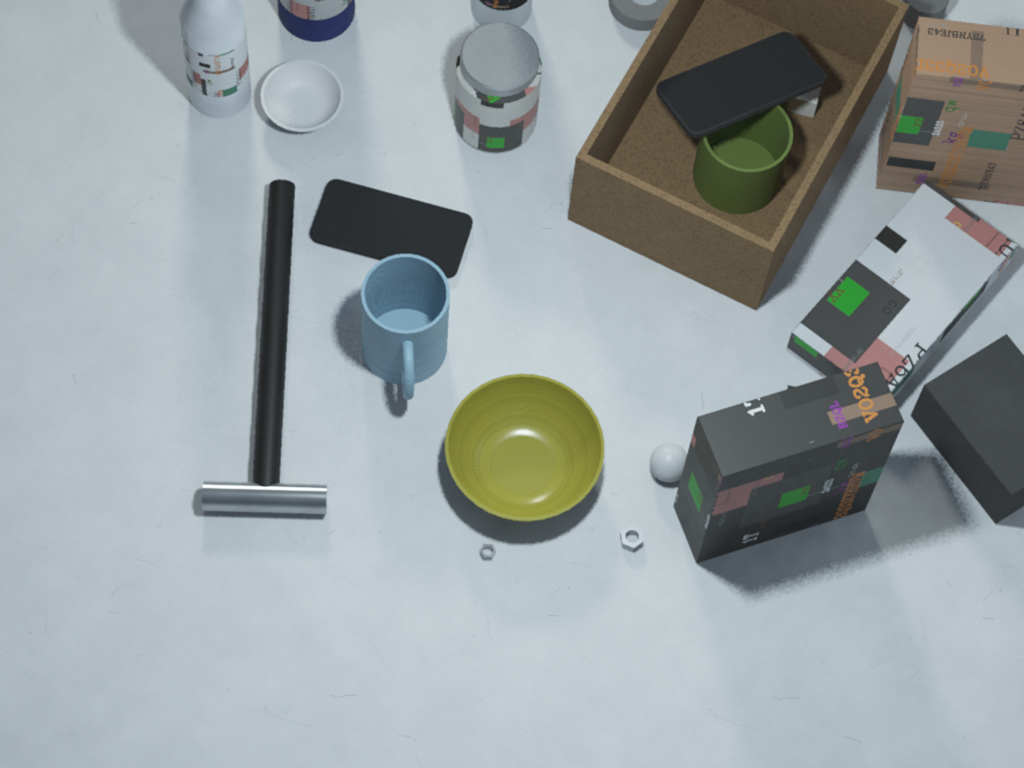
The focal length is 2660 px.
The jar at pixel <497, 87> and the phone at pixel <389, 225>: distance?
0.17 metres

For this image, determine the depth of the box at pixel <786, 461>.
2.23 metres

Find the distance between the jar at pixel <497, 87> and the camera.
2.45 metres

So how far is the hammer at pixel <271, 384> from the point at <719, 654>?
0.47 metres

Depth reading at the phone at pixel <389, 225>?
2.51 metres

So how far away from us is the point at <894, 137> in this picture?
2.47 metres

